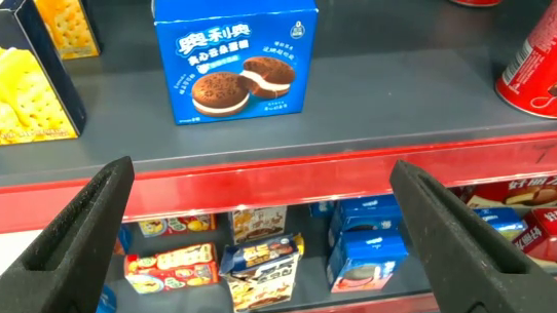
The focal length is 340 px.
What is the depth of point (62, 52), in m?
0.34
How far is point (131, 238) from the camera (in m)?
0.66
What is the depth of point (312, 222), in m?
0.68
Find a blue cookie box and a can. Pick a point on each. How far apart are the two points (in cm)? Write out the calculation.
Blue cookie box: at (213, 34), depth ~ 22.5 cm
Can: at (530, 81), depth ~ 27.3 cm
Gap across the image ~ 25.7 cm
Depth gap = 27.3 - 22.5 = 4.8 cm
Straight-line distance = sqrt(gap across the image**2 + depth gap**2) = sqrt(25.7**2 + 4.8**2) = 26.1 cm
